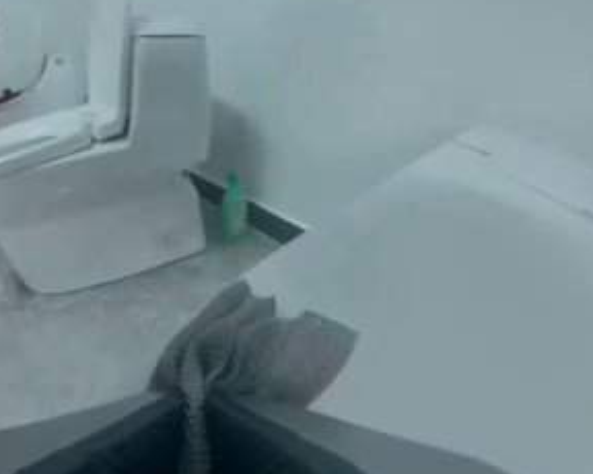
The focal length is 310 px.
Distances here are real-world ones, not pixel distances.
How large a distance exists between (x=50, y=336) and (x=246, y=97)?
874 mm

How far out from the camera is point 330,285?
0.19m

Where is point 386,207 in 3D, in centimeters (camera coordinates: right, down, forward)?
(7.2, -2.3, 25.7)

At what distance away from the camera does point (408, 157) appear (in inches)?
26.80

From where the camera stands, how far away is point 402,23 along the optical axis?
0.56 m

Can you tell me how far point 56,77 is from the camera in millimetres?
1077

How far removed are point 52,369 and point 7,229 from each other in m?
0.39

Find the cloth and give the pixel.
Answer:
(252, 349)

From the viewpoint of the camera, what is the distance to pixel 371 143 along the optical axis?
0.72 meters

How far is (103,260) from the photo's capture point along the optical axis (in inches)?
29.96

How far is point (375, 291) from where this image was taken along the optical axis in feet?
0.61

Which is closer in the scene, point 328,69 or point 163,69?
point 163,69

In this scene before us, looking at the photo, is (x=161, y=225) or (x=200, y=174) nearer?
(x=161, y=225)

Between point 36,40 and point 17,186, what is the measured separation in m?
1.86

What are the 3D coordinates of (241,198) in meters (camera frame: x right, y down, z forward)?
(-0.169, -0.122, 0.985)

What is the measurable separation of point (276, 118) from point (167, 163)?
335mm

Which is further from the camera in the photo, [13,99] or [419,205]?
[13,99]

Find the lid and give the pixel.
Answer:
(519, 308)

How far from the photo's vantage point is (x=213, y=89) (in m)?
0.95
